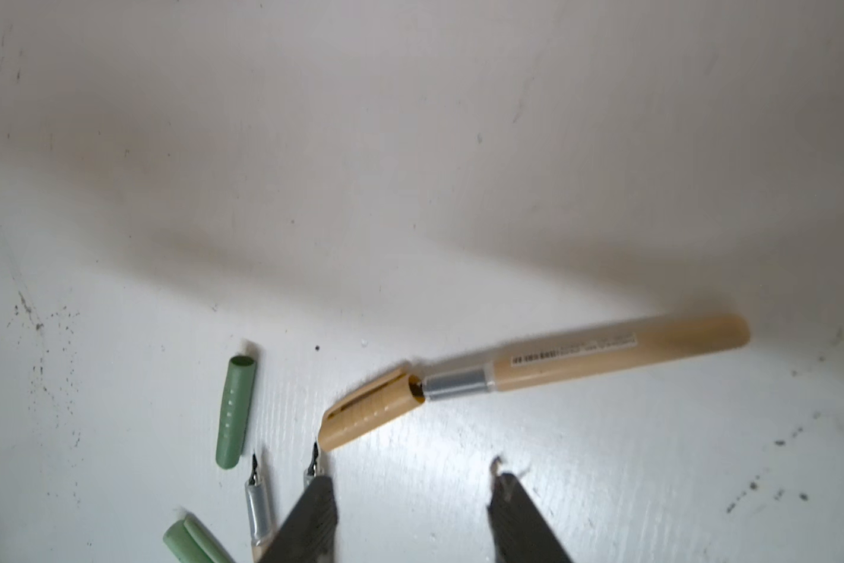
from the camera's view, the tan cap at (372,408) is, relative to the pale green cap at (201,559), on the right.
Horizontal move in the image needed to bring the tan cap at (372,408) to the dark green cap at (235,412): left.
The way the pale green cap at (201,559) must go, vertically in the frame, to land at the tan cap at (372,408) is up.
